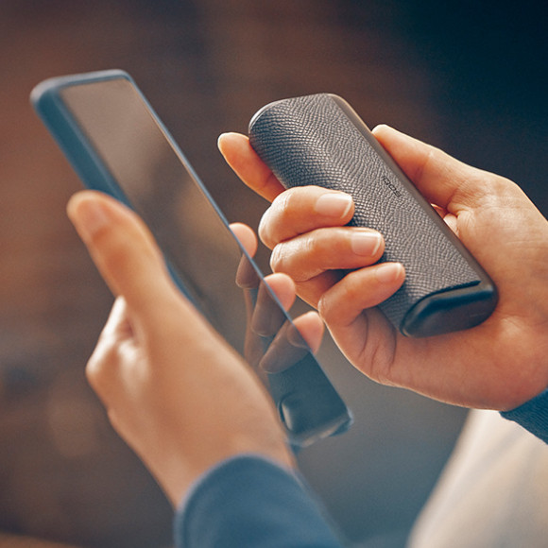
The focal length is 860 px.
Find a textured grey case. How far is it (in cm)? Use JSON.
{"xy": [372, 190], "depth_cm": 31.5}
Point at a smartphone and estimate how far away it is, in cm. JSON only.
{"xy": [190, 237], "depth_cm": 29.0}
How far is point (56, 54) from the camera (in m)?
0.408
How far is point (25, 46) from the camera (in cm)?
40.1
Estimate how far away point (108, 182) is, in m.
0.271
